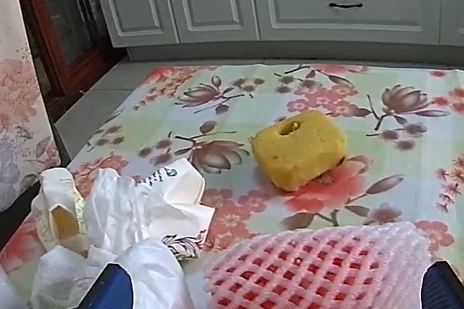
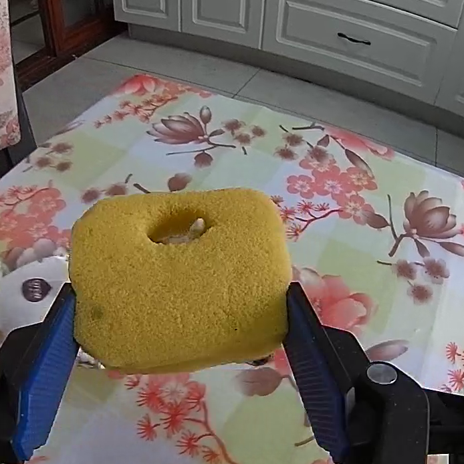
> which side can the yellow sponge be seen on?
Left.
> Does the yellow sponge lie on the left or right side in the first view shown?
Right.
